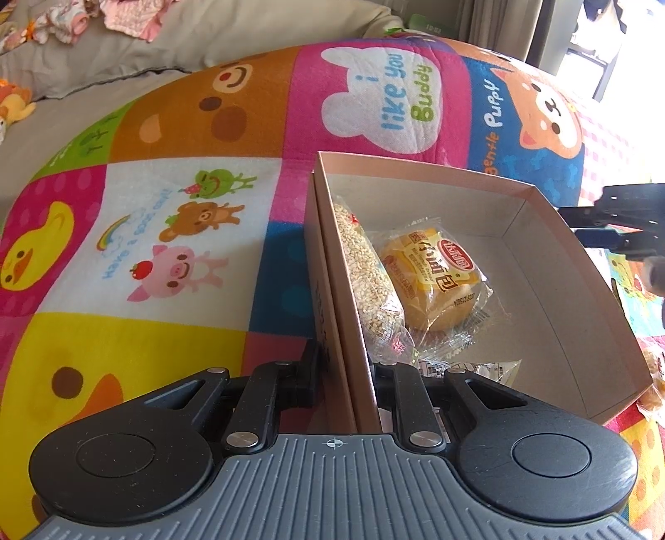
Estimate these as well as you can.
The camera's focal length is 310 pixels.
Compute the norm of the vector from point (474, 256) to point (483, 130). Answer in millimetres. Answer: 176 mm
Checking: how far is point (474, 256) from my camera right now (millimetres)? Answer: 227 mm
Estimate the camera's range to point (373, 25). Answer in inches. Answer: 25 in
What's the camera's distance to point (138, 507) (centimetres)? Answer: 3 cm
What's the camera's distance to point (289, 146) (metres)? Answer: 0.29 m
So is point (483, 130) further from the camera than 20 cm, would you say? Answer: yes
